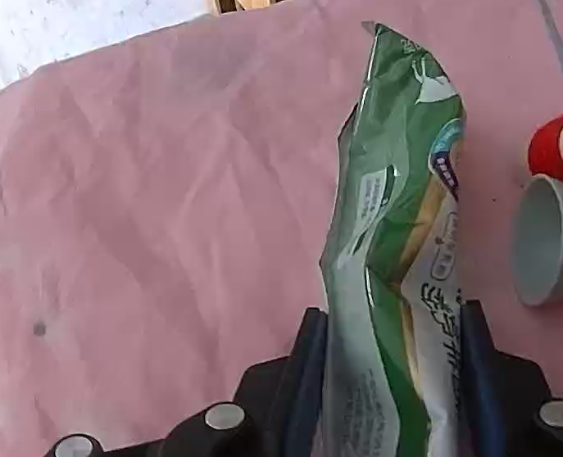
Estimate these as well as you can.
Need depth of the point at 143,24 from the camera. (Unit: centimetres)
139.6 centimetres.
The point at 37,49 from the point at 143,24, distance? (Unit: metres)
0.339 metres.
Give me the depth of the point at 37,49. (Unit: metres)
1.311 metres.
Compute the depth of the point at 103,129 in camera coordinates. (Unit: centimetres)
18.7 centimetres.
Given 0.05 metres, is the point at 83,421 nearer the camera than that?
No.
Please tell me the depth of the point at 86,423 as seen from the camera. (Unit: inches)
4.9 inches.
